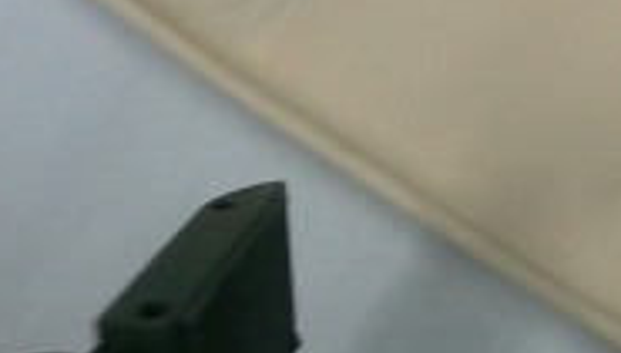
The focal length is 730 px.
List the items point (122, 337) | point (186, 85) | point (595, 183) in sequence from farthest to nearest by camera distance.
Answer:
point (186, 85), point (595, 183), point (122, 337)

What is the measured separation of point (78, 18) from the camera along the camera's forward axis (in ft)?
0.556

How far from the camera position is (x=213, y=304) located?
7.6 cm

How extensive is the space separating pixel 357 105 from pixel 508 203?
0.122 feet

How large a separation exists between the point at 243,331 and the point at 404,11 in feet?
0.292

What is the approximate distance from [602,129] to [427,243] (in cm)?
4.3

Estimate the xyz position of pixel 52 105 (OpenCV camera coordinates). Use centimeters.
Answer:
(-5.4, -1.5, 17.0)

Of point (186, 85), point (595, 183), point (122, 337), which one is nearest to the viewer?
point (122, 337)

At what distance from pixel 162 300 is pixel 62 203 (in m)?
0.101

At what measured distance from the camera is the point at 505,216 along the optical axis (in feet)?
0.475

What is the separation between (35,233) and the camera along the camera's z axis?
16.9 cm

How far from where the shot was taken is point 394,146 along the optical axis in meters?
0.151

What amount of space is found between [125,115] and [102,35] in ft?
0.060

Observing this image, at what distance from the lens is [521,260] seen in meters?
0.144

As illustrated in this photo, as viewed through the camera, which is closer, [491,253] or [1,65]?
[491,253]

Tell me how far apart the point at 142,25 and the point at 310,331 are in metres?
0.073

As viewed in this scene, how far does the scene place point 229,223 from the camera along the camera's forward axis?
0.089 metres

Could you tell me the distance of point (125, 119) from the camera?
0.544ft

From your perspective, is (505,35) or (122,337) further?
(505,35)

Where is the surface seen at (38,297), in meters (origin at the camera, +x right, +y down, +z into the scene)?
(-0.056, 0.026, 0.168)

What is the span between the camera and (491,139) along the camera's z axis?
14.6 cm

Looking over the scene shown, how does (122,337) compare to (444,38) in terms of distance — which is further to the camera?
(444,38)

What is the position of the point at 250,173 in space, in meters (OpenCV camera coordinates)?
(-0.012, -0.001, 0.158)
